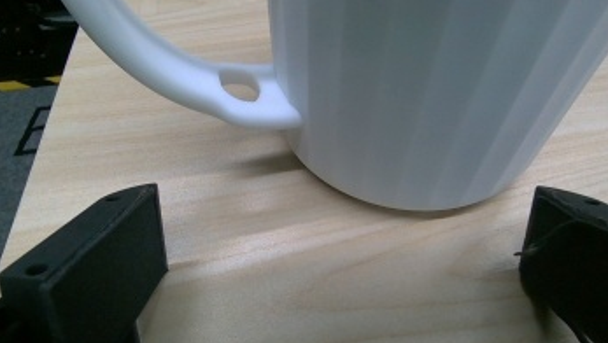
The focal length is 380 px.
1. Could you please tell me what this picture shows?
A white mug with a handle stands on a light wood-grain surface, with two black gripper fingers at the lower left and right edges.
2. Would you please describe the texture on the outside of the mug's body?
It has vertical ridges or flat facets running down its side.
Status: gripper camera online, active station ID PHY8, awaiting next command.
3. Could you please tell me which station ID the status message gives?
Station ID PHY8
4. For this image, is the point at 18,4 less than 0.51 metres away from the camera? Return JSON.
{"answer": false}
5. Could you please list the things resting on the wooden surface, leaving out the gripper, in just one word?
Mug
